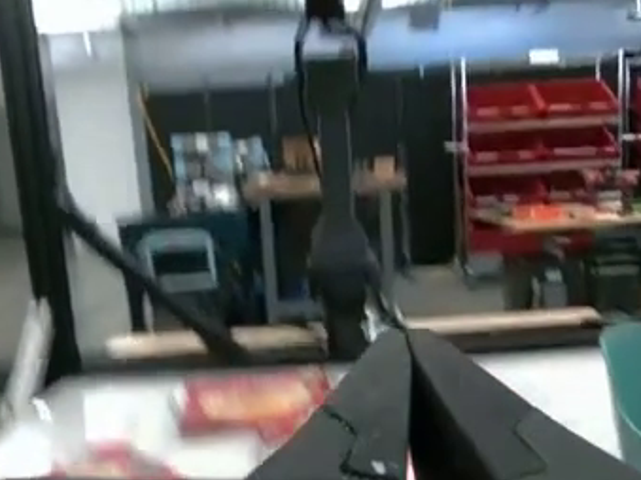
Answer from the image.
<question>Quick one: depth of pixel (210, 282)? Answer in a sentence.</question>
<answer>The camera sees pixel (210, 282) at a depth of 285.7 centimetres.</answer>
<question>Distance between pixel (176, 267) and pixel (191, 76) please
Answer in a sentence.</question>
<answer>distance from pixel (176, 267) to pixel (191, 76) is roughly 248.1 centimetres</answer>
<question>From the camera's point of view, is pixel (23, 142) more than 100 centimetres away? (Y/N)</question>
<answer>N</answer>
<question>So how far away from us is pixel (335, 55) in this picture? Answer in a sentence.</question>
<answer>Seen from the camera, pixel (335, 55) lies at a depth of 78.0 centimetres.</answer>
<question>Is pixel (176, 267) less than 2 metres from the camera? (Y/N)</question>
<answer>N</answer>
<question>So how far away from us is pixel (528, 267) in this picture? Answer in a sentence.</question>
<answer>Pixel (528, 267) has a depth from the camera of 294.7 centimetres.</answer>
